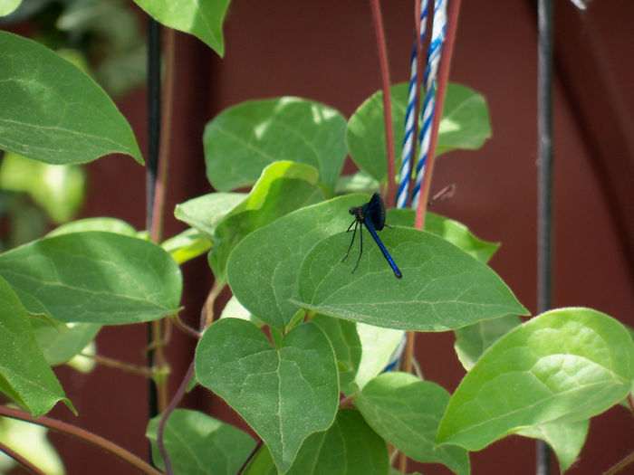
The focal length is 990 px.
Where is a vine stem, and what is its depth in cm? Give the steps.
Position in the image: (187, 375)
Opposite edges: (166, 470), (216, 280)
Size in pixels = sqrt((216 - 166)^2 + (470 - 280)^2) = 196 px
True size: about 8.5 cm
Depth = focal length * true size / size in pixels = 990 * 8.5 / 196 = 42.9 cm
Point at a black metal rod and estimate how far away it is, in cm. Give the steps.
Position in the image: (152, 164)
Opposite edges: (148, 417), (152, 19)
Size in pixels = sqrt((152 - 148)^2 + (417 - 19)^2) = 398 px
True size: about 20.6 cm
Depth = focal length * true size / size in pixels = 990 * 20.6 / 398 = 51.2 cm
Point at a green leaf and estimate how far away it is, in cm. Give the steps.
Position in the image: (409, 297)
Opposite edges: (301, 273), (527, 311)
Size in pixels = sqrt((527 - 301)^2 + (311 - 273)^2) = 229 px
True size: about 8.3 cm
Depth = focal length * true size / size in pixels = 990 * 8.3 / 229 = 35.9 cm
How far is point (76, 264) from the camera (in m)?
0.406
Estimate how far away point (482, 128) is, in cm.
49.2
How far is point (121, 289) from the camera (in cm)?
40.7
